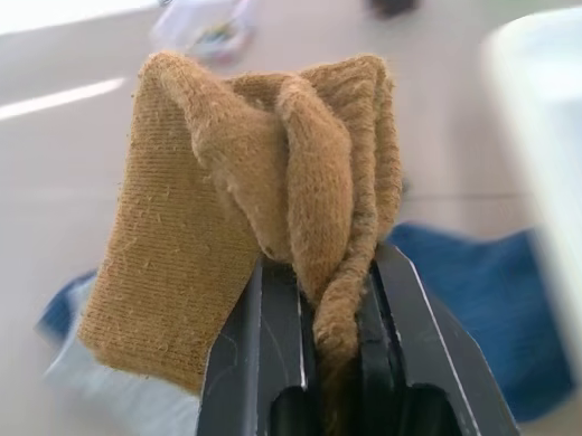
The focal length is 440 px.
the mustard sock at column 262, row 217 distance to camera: 73 mm.
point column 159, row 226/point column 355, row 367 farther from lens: Point column 159, row 226.
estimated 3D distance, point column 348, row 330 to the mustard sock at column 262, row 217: 23 mm.
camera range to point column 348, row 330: 62 mm.
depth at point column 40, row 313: 306 mm.
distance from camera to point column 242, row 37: 474 mm.
